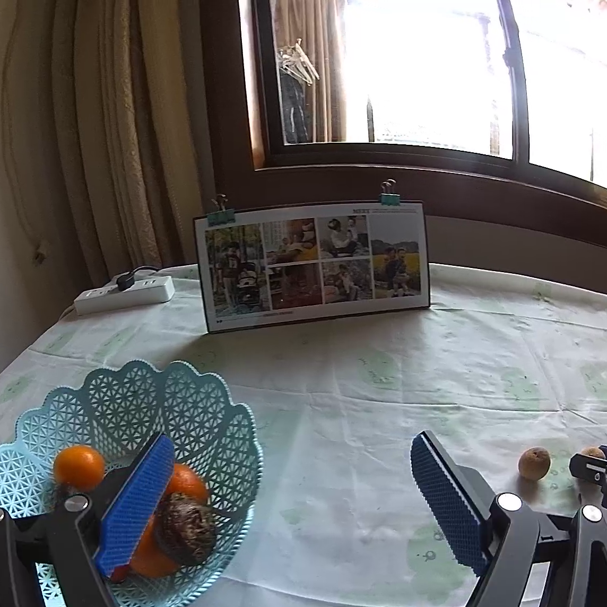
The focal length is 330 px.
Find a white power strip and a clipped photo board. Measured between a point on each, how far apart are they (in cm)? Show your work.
White power strip: at (150, 291), depth ≈ 48.6 cm
Clipped photo board: at (327, 259), depth ≈ 38.8 cm
Difference across the image ≈ 27.0 cm
Depth difference = 48.6 − 38.8 = 9.8 cm
Straight-line distance = √(difference across the image² + depth difference²) = √(27.0² + 9.8²) = 28.7 cm
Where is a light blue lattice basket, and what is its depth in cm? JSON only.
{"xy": [123, 406], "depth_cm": 25.5}
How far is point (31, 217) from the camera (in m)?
0.588
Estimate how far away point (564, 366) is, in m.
0.283
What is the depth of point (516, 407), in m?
0.250
